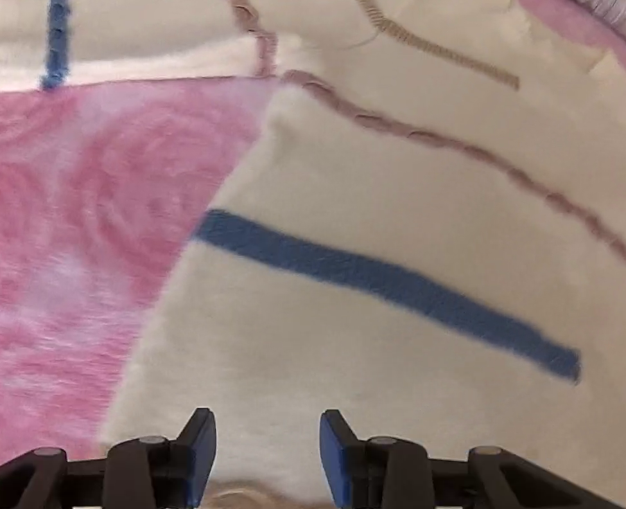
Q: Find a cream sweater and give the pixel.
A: (408,202)
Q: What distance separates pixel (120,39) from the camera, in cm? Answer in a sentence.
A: Relative to the camera, pixel (120,39) sits at a depth of 28 centimetres.
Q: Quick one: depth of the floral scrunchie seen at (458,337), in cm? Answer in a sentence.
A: This photo doesn't show any floral scrunchie.
